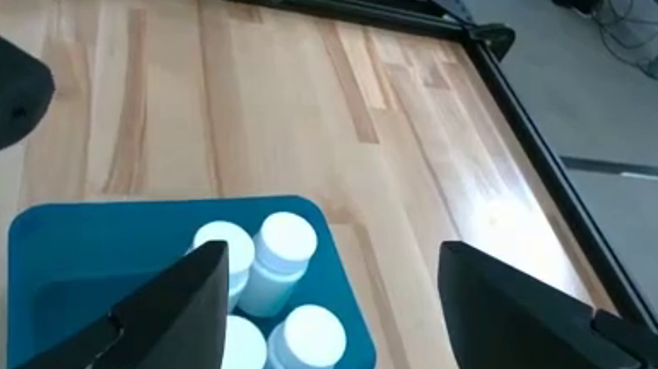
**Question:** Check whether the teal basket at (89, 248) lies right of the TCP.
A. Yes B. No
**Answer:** B.

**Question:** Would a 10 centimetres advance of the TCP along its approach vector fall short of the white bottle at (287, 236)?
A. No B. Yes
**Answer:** B.

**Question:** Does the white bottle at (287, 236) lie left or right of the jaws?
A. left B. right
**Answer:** A.

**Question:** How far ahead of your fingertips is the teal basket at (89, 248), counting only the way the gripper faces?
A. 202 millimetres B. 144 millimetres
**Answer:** A.

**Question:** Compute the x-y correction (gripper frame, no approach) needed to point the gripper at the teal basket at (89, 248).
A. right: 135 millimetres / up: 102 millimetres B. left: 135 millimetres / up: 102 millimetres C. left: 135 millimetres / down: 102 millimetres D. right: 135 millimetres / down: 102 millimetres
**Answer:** C.

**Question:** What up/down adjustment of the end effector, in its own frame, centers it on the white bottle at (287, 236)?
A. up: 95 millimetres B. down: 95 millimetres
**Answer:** B.

